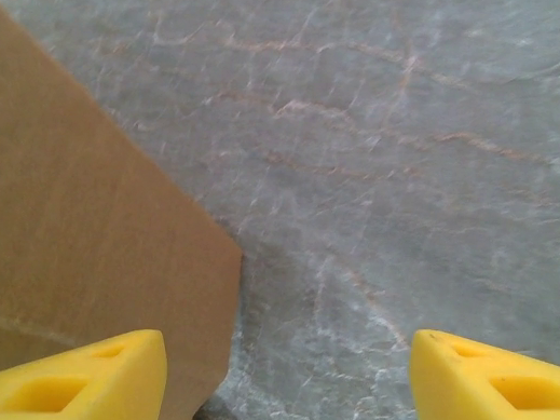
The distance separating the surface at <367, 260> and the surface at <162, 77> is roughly 172 mm.
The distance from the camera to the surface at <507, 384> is 71 mm.
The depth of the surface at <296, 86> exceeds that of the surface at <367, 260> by 43 mm.
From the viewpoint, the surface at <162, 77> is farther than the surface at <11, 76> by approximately 176 mm.
